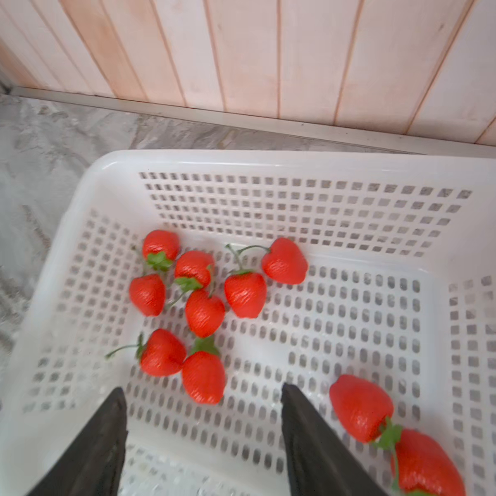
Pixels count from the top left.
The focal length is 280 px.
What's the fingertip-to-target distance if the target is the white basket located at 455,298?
0.246 m
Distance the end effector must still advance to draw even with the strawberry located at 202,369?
0.106 m
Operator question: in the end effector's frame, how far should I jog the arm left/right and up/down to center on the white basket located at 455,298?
right by 0.205 m, down by 0.052 m
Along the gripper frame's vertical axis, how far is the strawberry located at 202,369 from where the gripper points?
down by 0.108 m
